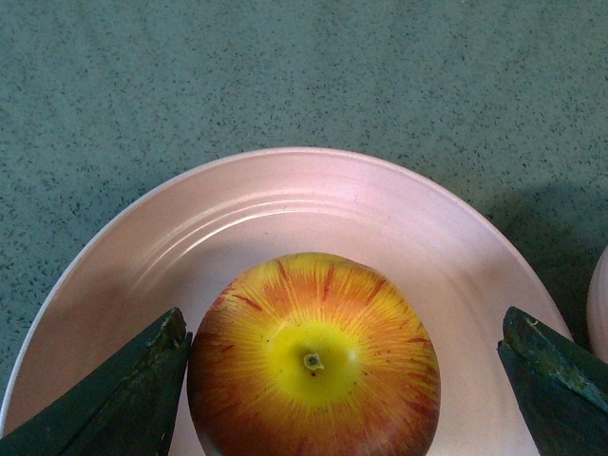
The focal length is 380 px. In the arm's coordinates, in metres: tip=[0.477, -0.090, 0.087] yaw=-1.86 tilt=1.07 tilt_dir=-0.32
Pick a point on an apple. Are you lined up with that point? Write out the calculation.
Apple: pixel (313, 361)
Spot straight below the gripper: (337, 313)
Gap right in the image ≈ -0.006 m
Gap up in the image ≈ -0.014 m
Image right, in the arm's axes = (cos(yaw), sin(yaw)) = (cos(-1.86), sin(-1.86)) = (-0.285, -0.958)
Image up, in the arm's axes = (-sin(yaw), cos(yaw)) = (0.958, -0.285)
Move = gap right × image right + gap up × image up = -0.006 × (-0.285, -0.958) + (-0.014) × (0.958, -0.285) = (-0.012, 0.010) m
New position = tip + move = (0.477, -0.090) + (-0.012, 0.010) = (0.465, -0.080) m
Distance to move = √((-0.012)² + 0.010²) = 0.016 m
Lined up (within 0.02 m)? 0.016 < 0.02, so yes
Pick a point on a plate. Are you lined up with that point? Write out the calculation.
Plate: pixel (245, 209)
Spot straight below the gripper: (337, 313)
Gap right in the image ≈ -0.033 m
Gap up in the image ≈ 0.065 m
Image right, in the arm's axes = (cos(yaw), sin(yaw)) = (cos(-1.86), sin(-1.86)) = (-0.285, -0.958)
Image up, in the arm's axes = (-sin(yaw), cos(yaw)) = (0.958, -0.285)
Move = gap right × image right + gap up × image up = -0.033 × (-0.285, -0.958) + 0.065 × (0.958, -0.285) = (0.072, 0.013) m
New position = tip + move = (0.477, -0.090) + (0.072, 0.013) = (0.549, -0.077) m
Distance to move = √(0.072² + 0.013²) = 0.073 m
Lined up (within 0.02 m)? 0.073 ≥ 0.02, so no
